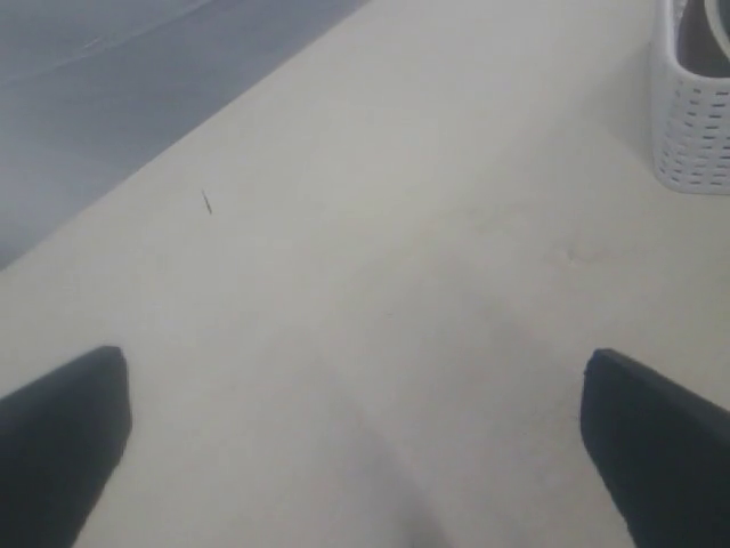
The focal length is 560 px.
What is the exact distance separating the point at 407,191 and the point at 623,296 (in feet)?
0.46

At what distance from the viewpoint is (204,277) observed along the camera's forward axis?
37.3 cm

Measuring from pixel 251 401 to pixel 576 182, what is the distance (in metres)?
0.23

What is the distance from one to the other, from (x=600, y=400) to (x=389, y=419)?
189 millimetres

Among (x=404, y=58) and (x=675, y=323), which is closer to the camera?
(x=675, y=323)

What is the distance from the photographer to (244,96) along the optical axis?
45.8 cm

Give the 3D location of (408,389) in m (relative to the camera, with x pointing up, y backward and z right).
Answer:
(-0.074, -0.295, 0.024)

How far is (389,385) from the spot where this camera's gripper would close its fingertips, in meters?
0.18

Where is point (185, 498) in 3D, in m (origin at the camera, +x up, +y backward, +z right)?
(-0.133, -0.302, -0.095)

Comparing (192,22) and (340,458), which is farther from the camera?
(192,22)

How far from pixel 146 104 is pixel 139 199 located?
32.4cm

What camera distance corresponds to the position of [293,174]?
39.8cm

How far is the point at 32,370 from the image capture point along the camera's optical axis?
1.235 ft

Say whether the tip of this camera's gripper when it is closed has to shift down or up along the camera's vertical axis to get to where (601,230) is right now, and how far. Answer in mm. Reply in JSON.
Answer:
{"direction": "up", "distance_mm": 42}

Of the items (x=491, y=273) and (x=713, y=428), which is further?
(x=491, y=273)

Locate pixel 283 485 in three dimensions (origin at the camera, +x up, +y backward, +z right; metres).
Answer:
(-0.121, -0.289, -0.041)

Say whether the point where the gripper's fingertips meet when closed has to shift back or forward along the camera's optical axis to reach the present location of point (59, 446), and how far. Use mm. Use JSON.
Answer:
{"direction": "back", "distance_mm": 26}

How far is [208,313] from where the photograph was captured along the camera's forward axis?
1.173ft

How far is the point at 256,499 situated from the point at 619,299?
212 mm

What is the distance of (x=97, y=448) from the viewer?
10.6 centimetres

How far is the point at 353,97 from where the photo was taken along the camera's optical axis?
0.42 meters

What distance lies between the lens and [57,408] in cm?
9.3

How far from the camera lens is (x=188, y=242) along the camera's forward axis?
1.288 ft

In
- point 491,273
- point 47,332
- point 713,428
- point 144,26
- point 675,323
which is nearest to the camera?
point 713,428

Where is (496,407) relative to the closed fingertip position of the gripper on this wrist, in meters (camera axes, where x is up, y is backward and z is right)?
(-0.046, -0.159, 0.064)

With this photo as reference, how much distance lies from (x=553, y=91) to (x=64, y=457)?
0.35m

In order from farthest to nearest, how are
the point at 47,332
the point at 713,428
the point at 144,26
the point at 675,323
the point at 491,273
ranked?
the point at 144,26 → the point at 47,332 → the point at 491,273 → the point at 675,323 → the point at 713,428
